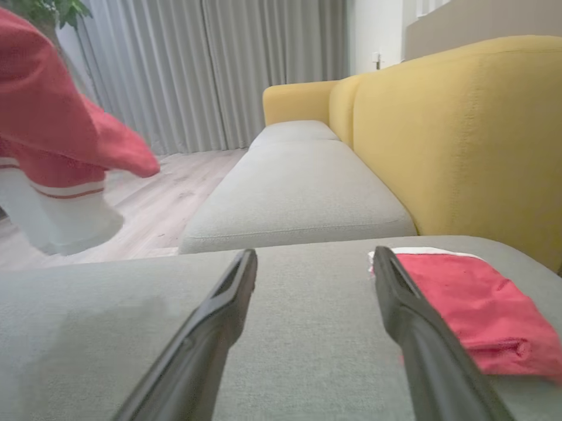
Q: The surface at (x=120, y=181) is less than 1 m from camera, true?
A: no
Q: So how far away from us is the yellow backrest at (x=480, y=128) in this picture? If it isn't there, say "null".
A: 0.49 m
